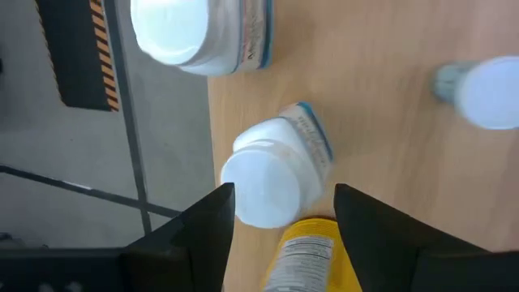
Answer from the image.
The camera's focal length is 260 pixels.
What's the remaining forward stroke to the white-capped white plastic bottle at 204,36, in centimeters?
1.5

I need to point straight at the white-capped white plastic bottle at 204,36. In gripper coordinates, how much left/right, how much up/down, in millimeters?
33 left; 62 up

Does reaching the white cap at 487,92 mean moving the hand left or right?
right

